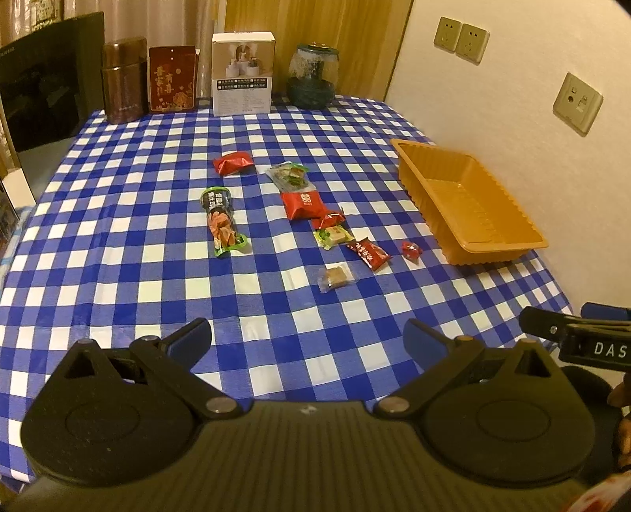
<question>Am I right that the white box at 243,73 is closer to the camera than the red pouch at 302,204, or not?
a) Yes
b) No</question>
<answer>b</answer>
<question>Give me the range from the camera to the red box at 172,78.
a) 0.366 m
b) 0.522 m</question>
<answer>b</answer>
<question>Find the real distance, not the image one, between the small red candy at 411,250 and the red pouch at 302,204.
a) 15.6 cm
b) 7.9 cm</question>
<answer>a</answer>
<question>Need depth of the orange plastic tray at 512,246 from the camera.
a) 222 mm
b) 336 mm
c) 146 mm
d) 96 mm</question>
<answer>b</answer>
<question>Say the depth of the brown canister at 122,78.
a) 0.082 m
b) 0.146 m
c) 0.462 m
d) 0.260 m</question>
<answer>c</answer>
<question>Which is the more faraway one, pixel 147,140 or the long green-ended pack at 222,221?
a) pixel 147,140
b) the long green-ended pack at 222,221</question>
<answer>a</answer>
